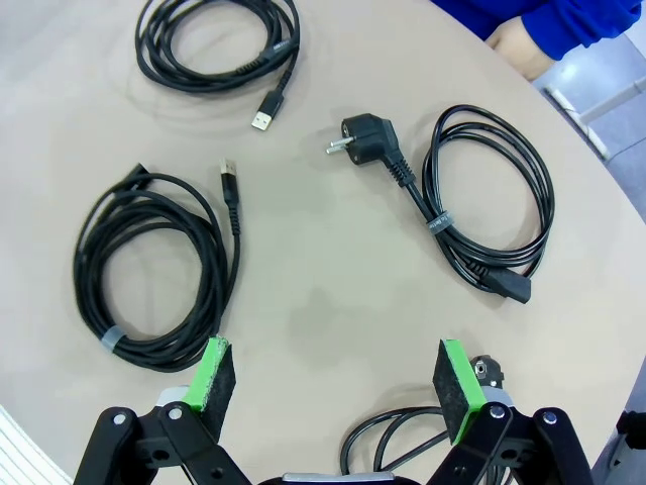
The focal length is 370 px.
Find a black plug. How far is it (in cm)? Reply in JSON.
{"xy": [368, 140], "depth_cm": 26.1}
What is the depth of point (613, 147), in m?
1.444
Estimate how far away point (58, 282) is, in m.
0.241
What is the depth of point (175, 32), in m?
0.280
